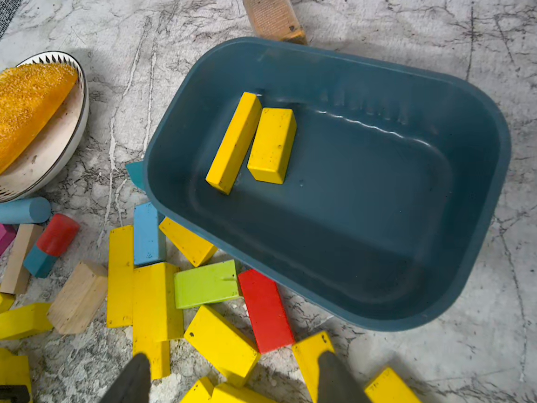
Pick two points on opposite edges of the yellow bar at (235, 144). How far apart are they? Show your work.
Physical size ≈ 9.1 cm
Edges: (216, 188), (256, 96)
Size in the image = √((256 − 216)² + (188 − 96)²) = 100 px
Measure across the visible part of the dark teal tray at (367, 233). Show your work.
Physical size ≈ 24.8 cm
Edges: (173, 98), (484, 235)
Size in the image = √((484 − 173)² + (235 − 98)²) = 340 px
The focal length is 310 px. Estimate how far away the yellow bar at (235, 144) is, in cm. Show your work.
Distance from the camera = focal length × physical size ÷ size in the image = 310 × 9.1 ÷ 100 = 28.2 cm
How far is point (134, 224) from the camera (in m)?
0.32
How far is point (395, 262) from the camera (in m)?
0.24
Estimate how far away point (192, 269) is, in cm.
28.5
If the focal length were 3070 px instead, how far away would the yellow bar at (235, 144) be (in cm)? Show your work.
Distance from the camera = focal length × physical size ÷ size in the image = 3070 × 9.1 ÷ 100 = 279.4 cm
